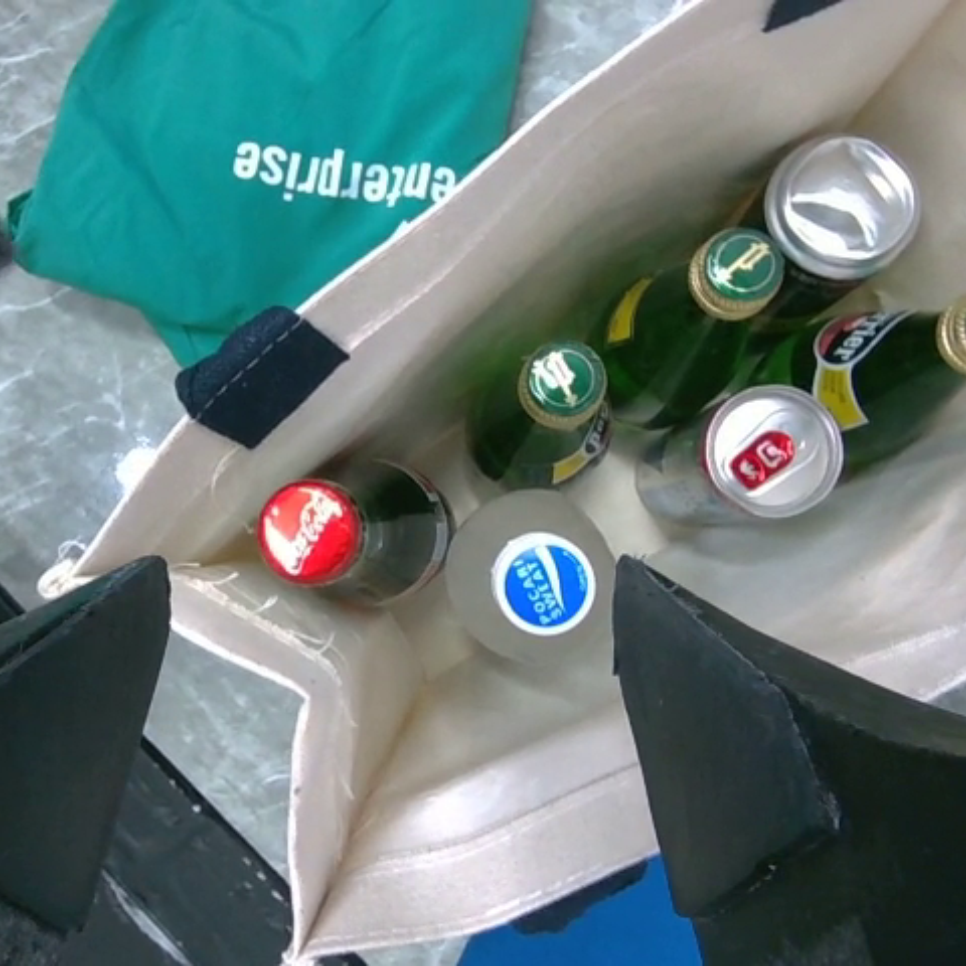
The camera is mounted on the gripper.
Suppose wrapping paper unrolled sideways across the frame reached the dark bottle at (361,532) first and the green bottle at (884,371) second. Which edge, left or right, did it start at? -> Left.
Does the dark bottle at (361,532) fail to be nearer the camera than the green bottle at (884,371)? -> No.
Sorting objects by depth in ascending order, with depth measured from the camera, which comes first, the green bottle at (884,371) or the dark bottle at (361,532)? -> The dark bottle.
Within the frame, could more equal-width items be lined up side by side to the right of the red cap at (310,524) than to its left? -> Yes.
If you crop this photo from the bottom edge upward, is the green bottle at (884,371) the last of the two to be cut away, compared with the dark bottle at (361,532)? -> Yes.
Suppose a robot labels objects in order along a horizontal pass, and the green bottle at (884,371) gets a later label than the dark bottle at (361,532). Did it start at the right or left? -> Left.
